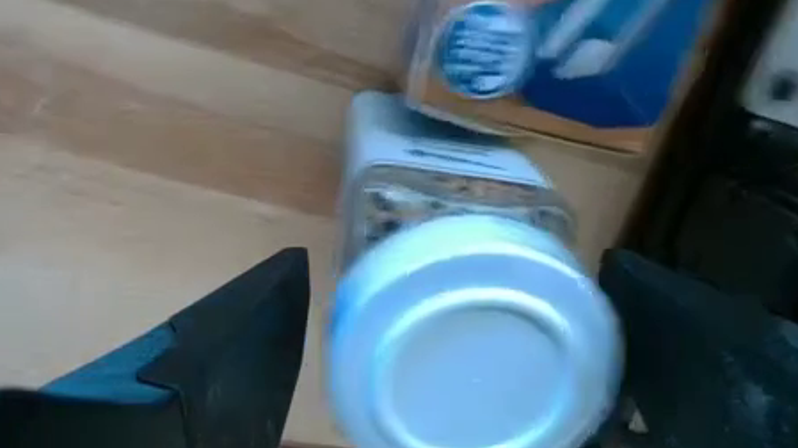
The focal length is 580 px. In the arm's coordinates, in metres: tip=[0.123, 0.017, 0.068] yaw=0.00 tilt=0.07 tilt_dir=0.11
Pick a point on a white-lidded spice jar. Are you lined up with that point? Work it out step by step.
White-lidded spice jar: pixel (464, 296)
Spot straight below the gripper: (458, 269)
Offset right in the image ≈ -0.003 m
Offset up in the image ≈ 0.008 m (measured parallel to the ground, though from here the point appears below the landing spot)
Image right, in the arm's axes = (cos(yaw), sin(yaw)) = (cos(0.00), sin(0.00)) = (1.000, 0.000)
Image up, in the arm's axes = (-sin(yaw), cos(yaw)) = (0.000, 1.000)
Move = offset right × image right + offset up × image up = -0.003 × (1.000, 0.000) + 0.008 × (0.000, 1.000) = (-0.003, 0.008) m
Goal = tip + move = (0.123, 0.017) + (-0.003, 0.008) = (0.120, 0.025) m
Distance to move = √((-0.003)² + 0.008²) = 0.009 m
Lined up (within 0.02 m)? 0.009 < 0.02, so yes
